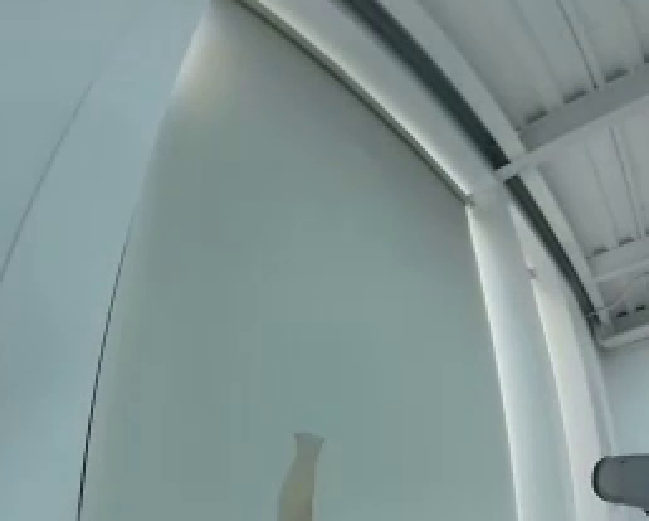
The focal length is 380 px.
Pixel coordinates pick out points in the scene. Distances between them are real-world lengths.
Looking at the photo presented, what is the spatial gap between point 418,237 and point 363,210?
1.104ft

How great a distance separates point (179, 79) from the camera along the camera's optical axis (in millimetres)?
810

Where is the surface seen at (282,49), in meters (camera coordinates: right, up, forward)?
(-0.130, 0.717, 1.260)

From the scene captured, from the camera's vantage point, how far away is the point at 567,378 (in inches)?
87.20

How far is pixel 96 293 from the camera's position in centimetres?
32.1

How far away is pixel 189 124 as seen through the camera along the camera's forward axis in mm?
765

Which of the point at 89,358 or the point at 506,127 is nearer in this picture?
the point at 89,358

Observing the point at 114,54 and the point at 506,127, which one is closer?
the point at 114,54

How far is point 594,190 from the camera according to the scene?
2.508m

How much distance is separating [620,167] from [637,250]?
1.086 m

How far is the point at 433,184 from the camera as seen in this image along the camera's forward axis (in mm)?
1828

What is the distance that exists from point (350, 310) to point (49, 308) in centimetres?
67.3

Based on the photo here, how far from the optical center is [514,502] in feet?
3.969

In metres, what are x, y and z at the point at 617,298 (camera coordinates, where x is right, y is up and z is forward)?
(3.238, -0.256, 3.685)

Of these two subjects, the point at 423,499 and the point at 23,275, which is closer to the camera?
the point at 23,275

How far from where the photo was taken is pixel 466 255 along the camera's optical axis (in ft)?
5.853

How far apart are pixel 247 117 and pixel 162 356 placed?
2.119ft
